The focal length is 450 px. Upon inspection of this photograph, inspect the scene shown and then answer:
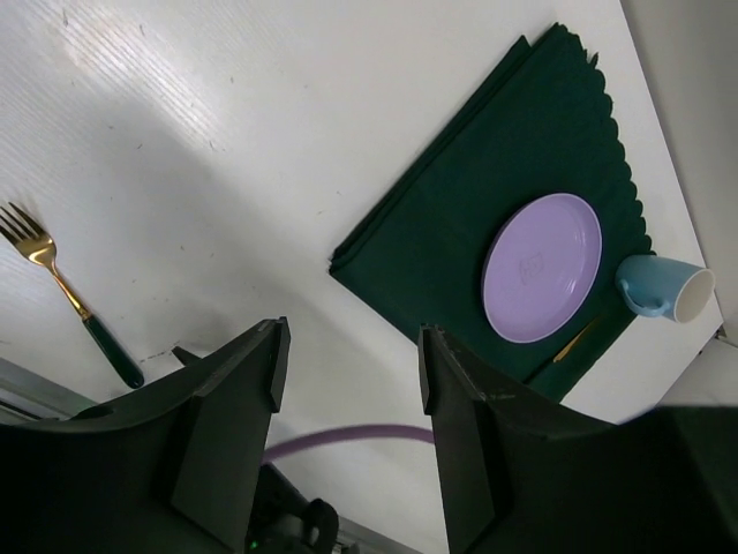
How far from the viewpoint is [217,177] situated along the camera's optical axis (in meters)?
0.392

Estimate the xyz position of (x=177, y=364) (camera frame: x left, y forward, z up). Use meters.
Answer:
(0.185, 0.434, -0.080)

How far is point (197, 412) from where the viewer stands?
81 mm

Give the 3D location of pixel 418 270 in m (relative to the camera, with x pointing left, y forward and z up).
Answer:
(-0.054, 0.506, 0.012)

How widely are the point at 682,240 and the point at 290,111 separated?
68.3 centimetres

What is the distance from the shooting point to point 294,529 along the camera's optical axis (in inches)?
11.05

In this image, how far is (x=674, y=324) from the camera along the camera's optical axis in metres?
0.819

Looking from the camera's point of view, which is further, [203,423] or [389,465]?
[389,465]

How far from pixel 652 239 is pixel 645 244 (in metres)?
0.027

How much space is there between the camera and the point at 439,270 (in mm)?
522

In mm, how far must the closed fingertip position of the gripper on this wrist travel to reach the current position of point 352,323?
359

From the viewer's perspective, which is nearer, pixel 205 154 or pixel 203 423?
pixel 203 423

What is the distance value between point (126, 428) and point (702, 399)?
1141 millimetres

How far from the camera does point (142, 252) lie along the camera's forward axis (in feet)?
1.267

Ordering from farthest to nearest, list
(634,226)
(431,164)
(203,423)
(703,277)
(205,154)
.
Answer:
(634,226) > (703,277) > (431,164) > (205,154) > (203,423)

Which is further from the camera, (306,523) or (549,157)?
(549,157)

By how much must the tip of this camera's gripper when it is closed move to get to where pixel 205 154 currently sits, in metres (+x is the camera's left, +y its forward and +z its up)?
(0.132, 0.233, 0.124)

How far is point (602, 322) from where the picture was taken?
70.0cm

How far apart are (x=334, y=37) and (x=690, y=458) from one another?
43.2 centimetres

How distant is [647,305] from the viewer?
63.7cm

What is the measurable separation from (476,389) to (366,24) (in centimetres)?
40.3

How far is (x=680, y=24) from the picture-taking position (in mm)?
500

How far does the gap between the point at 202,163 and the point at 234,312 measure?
14.3 cm

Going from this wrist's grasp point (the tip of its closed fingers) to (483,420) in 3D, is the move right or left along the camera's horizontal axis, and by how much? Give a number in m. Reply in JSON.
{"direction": "right", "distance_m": 0.025}

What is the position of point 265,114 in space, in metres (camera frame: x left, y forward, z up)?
(0.090, 0.393, 0.145)

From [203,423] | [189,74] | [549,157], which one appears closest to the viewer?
[203,423]

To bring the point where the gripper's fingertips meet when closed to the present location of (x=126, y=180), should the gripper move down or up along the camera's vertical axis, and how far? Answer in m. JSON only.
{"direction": "up", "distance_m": 0.098}
